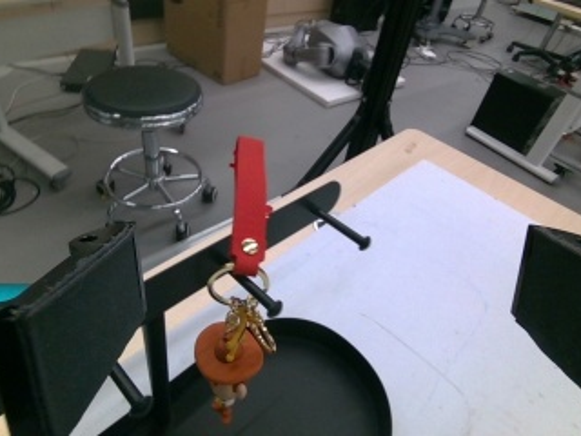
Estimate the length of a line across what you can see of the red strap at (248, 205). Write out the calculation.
Physical size ≈ 1.6 cm
Endpoints: (235, 205), (268, 206)
Size in pixels = √((268 − 235)² + (206 − 205)²) = 33 px
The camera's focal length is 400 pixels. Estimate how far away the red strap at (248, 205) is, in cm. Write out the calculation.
Distance from the camera = focal length × physical size ÷ size in pixels = 400 × 1.6 ÷ 33 = 19.4 cm
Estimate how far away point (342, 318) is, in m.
0.397
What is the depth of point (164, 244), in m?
1.249
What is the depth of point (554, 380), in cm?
37.9
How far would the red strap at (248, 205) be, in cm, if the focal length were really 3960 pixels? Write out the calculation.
Distance from the camera = focal length × physical size ÷ size in pixels = 3960 × 1.6 ÷ 33 = 192.0 cm
